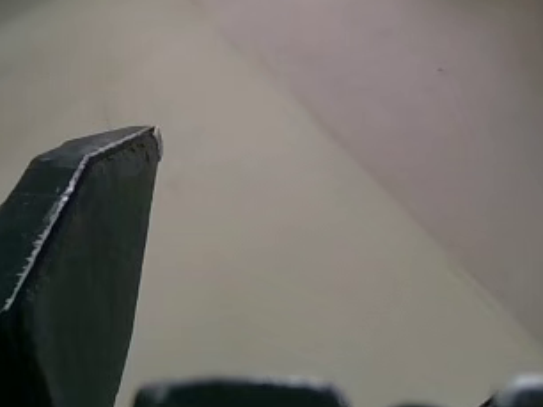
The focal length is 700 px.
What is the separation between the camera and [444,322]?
23.7 cm

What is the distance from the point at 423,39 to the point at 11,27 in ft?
0.67

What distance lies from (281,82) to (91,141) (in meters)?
0.24

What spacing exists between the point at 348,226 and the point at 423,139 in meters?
0.06

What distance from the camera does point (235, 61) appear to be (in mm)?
332

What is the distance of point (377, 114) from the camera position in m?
0.30

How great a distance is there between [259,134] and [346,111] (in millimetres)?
40

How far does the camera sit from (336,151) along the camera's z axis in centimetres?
29.1

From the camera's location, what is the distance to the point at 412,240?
0.26 meters

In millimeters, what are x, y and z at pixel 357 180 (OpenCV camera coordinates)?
(35, -9, 280)

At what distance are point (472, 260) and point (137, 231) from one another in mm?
183

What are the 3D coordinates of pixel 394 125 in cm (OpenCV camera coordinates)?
(5.4, -3.4, 29.9)

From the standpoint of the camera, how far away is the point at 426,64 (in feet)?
1.07

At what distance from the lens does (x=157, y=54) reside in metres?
0.34

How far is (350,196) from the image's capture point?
27.5 centimetres

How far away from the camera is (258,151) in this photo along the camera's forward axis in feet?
0.96

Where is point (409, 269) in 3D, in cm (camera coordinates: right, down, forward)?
(4.9, 2.3, 25.2)

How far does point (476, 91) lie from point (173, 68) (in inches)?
5.55
